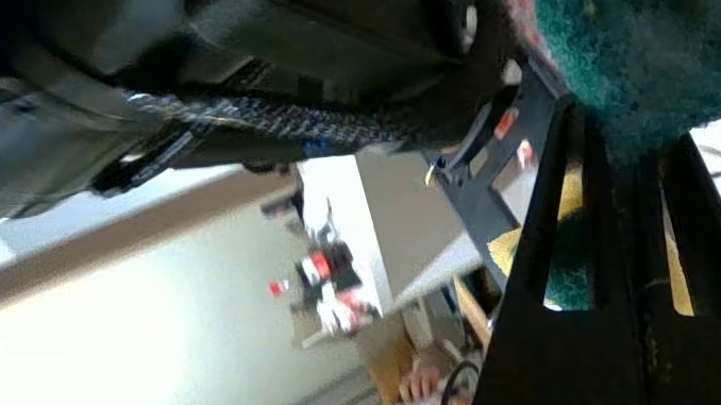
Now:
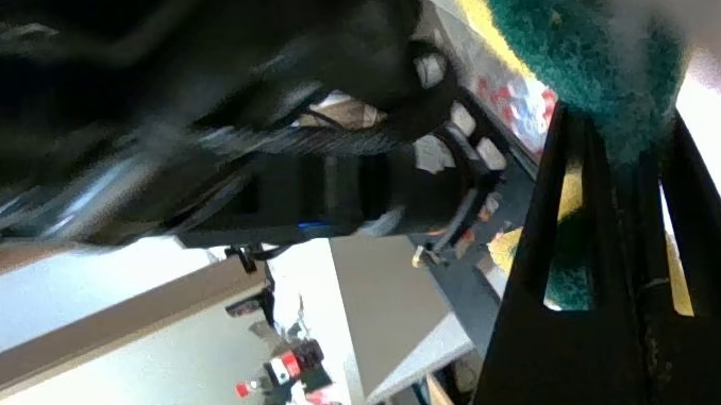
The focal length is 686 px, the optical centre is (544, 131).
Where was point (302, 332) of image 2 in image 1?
[332, 234]
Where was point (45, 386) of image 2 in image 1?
[97, 276]
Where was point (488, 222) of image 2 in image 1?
[503, 141]
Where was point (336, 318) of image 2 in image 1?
[363, 223]
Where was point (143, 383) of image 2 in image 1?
[187, 276]
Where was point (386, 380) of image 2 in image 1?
[412, 284]
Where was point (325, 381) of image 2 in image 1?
[355, 281]
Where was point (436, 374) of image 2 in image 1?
[463, 278]
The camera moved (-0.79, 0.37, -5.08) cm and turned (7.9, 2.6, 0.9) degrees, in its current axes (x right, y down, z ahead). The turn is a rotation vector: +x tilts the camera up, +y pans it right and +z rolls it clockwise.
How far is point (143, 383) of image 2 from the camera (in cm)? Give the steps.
Same point in image 1: (187, 276)
Lens distortion: small
With the camera's turn undone = (187, 276) rotated by (-7.9, -2.6, -0.9) degrees = (134, 390)
Parallax in x = 134 − 143 = -9 px, too small to triangulate
Depth by eye ≈ 339.3 cm
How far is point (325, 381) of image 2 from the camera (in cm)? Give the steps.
Same point in image 1: (355, 281)
Lens distortion: small
With the camera's turn undone = (355, 281) rotated by (-7.9, -2.6, -0.9) degrees = (316, 390)
Parallax in x = 316 − 325 = -9 px, too small to triangulate
Depth by eye ≈ 168.4 cm
